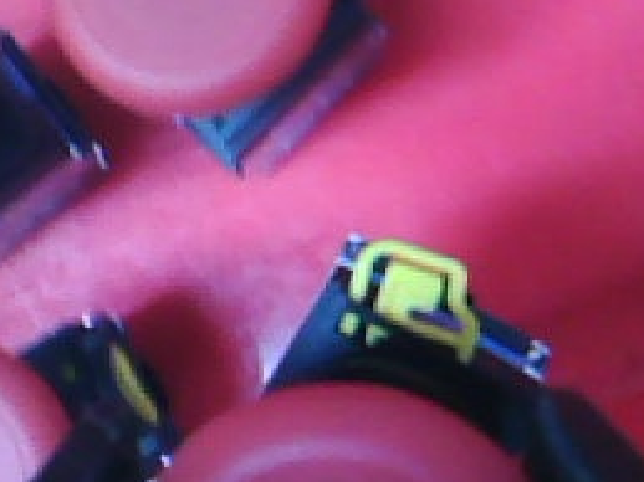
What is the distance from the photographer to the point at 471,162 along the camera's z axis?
227 mm

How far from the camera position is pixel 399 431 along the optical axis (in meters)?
0.097

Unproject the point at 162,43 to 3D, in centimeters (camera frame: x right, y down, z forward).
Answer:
(-2.0, -2.5, 15.6)

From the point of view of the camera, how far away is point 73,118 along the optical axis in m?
0.217

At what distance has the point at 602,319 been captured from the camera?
0.731 feet

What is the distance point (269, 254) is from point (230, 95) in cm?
7.6

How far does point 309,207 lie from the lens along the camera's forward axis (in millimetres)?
229

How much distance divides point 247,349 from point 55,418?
0.075 meters

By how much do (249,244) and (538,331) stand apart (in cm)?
5.5

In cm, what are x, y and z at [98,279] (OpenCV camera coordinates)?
(-4.2, 0.7, 23.2)

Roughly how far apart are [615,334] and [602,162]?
0.031 metres

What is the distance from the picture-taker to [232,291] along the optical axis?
0.230 m

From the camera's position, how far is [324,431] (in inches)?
3.82

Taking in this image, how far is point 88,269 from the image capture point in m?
0.233

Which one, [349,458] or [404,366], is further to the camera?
[404,366]

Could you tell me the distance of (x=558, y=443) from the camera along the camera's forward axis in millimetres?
102

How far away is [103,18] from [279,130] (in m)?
0.060

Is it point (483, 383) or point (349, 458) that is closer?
point (349, 458)

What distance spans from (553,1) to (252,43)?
3.59 inches

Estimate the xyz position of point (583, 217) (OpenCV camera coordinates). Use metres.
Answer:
(0.048, -0.004, 0.224)
